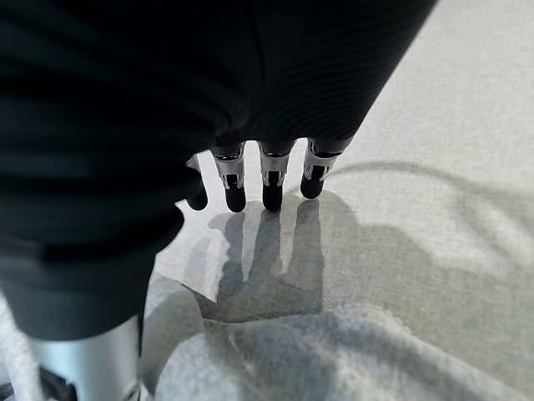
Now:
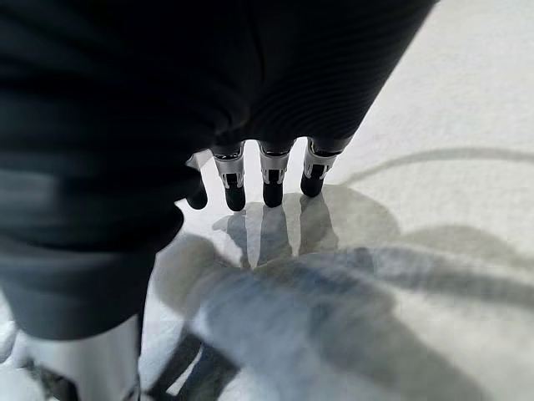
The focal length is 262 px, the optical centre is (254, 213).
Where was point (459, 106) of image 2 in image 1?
[421, 145]
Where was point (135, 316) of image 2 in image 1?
on the gripper
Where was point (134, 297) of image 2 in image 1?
on the gripper
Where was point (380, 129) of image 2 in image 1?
[349, 164]
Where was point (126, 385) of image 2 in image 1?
on the gripper
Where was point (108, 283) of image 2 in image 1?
on the gripper
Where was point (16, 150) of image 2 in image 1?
on the gripper
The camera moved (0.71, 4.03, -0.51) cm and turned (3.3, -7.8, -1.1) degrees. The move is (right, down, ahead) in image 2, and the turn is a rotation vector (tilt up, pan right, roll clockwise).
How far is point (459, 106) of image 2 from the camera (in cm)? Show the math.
Match in image 1: (421, 145)
Lens distortion: small
Without the rotation = (421, 145) rotated by (-3.3, 7.8, 1.1) degrees = (475, 159)
Shift in y = 159 - 106 = 53 px
Pixels from centre = 159 - 213 = -54 px
Depth = (focal length × move down - pixels from centre × move ahead) / shift = (262 × 4.03 - (-54) × (-0.51)) / 53 = (1055.86 - 27.54) / 53 = 1028.32 / 53 = 19.4 cm
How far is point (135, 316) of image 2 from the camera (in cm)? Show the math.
Match in image 1: it moves with the camera, so can't triangulate
Depth by eye ≈ 7.0 cm
